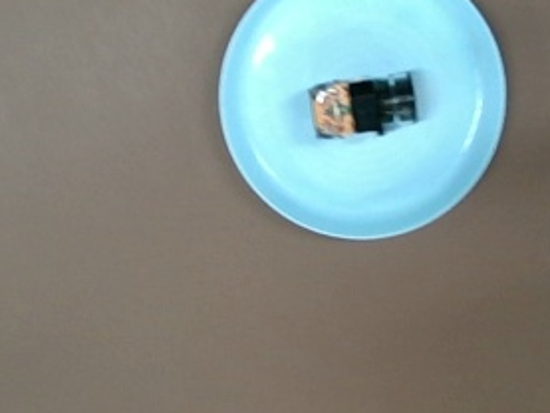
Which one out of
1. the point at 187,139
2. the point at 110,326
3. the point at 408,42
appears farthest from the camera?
the point at 110,326

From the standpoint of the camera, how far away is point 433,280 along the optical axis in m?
0.54

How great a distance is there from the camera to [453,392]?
22.05 inches

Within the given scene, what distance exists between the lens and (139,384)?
577 millimetres

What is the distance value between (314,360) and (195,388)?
91 mm

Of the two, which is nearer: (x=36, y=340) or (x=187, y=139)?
(x=187, y=139)

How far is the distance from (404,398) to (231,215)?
18.6cm

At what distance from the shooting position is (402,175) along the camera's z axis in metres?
0.52

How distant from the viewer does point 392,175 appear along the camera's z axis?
52.1 cm

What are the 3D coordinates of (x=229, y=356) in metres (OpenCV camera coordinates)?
(-0.032, 0.110, 0.567)

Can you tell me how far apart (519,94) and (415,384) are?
0.728 ft

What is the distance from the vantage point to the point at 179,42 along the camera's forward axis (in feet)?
1.71

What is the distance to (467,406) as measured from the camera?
56.2cm

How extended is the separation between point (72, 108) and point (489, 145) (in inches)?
11.12

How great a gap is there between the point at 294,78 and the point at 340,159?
0.06m

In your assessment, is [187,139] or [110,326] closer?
[187,139]

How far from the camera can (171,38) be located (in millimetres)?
519

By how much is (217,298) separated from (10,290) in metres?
0.15

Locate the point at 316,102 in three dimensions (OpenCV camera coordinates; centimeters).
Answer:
(2.7, -6.6, 48.9)

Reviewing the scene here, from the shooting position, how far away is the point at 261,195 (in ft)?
1.71

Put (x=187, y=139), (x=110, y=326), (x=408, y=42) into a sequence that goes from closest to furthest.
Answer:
(x=408, y=42), (x=187, y=139), (x=110, y=326)

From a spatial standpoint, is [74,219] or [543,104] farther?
[74,219]

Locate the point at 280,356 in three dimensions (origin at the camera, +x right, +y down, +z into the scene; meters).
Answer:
(0.005, 0.110, 0.564)
